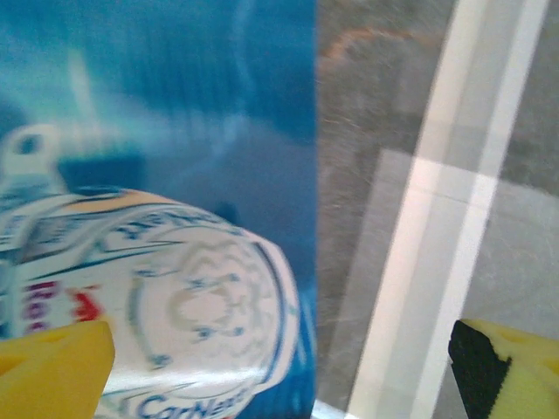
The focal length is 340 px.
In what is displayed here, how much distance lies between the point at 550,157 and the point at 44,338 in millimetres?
328

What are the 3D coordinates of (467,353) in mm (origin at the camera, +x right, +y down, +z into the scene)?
(48, 35, 84)

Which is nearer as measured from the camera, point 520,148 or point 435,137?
point 435,137

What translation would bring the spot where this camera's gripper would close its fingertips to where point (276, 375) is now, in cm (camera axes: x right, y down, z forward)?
(-0.1, 5.5, 9.1)

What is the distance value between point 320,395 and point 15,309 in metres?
0.160

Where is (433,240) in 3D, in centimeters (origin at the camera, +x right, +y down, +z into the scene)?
(10.2, 1.9, 22.0)

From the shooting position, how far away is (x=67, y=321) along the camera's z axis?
0.457 ft

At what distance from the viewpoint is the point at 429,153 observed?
0.686 feet

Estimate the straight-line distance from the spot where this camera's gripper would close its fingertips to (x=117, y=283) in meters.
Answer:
0.085

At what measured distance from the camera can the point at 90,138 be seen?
0.134m

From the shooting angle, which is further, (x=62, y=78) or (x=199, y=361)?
(x=199, y=361)

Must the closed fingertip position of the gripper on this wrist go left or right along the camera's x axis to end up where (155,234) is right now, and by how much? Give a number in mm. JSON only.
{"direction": "left", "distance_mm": 53}

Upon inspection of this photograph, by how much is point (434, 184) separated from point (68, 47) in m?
0.202

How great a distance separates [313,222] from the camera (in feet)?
0.597

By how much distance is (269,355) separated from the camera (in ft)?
0.595

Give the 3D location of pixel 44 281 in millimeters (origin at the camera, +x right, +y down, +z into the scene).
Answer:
(-91, 28, 134)

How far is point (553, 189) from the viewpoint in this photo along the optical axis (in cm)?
26.7

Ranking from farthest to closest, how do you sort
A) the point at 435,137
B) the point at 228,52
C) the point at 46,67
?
the point at 435,137, the point at 228,52, the point at 46,67

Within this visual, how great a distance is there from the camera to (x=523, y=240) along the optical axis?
26.0 centimetres

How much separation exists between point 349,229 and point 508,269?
15.4 cm

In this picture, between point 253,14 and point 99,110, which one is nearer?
point 99,110

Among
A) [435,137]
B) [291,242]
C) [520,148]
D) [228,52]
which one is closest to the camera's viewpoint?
[228,52]

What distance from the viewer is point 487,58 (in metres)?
0.218

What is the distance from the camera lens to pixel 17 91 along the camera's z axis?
0.404 feet

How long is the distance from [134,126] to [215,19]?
58 millimetres

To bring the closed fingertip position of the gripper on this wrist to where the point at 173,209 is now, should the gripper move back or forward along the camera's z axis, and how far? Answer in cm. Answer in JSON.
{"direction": "forward", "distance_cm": 5.7}

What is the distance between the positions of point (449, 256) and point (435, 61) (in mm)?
124
